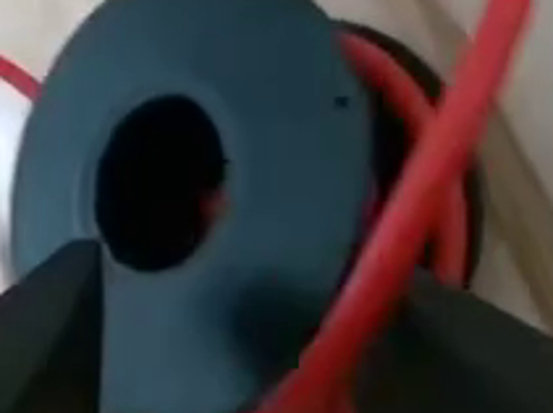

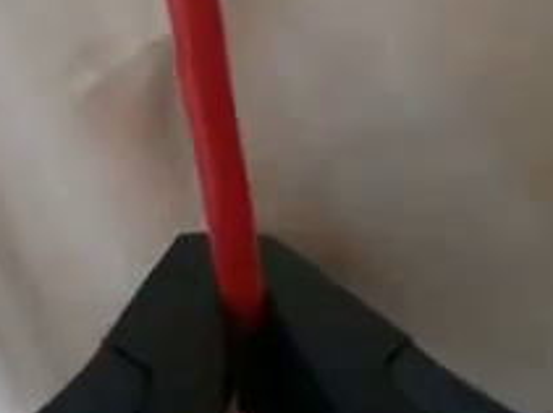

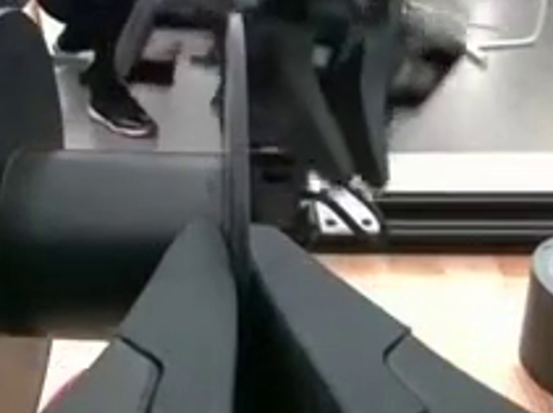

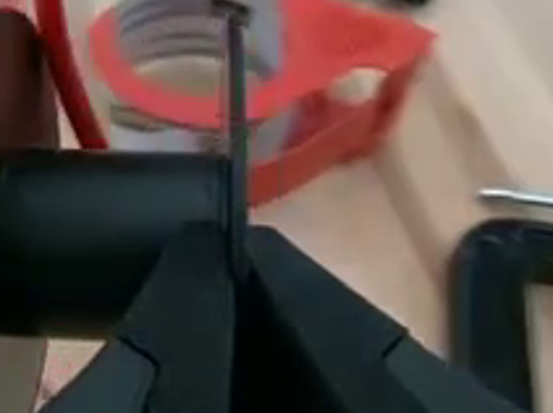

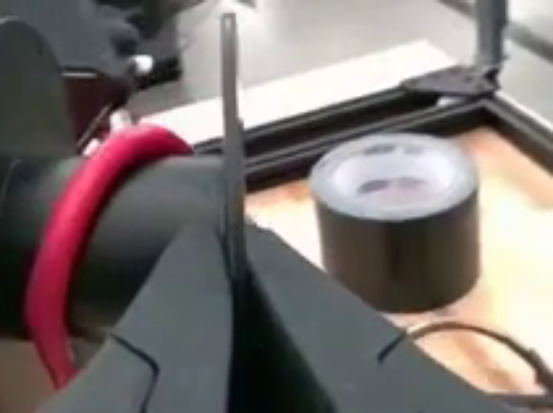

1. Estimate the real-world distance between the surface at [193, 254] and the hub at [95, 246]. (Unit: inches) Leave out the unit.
1.5
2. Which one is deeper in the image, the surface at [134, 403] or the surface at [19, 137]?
surface at [19, 137]
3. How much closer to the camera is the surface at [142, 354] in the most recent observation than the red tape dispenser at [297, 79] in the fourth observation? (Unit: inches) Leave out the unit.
9.5
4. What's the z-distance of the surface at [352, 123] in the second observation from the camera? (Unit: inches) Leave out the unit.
4.4
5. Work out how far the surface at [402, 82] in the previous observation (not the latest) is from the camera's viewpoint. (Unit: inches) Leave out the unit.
13.5
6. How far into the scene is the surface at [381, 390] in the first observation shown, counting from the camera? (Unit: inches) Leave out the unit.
3.7
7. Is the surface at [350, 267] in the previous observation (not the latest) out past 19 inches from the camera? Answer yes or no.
no
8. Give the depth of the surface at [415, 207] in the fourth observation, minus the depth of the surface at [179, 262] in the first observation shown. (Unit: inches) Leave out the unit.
9.7
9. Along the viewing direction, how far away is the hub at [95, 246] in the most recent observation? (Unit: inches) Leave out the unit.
5.0
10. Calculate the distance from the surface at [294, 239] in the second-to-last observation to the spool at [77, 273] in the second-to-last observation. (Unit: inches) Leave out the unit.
8.9
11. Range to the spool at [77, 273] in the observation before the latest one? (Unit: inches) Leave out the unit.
4.7
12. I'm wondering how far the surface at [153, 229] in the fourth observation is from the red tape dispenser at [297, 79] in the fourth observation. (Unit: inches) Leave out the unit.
7.9
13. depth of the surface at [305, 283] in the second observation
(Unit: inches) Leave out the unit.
3.5
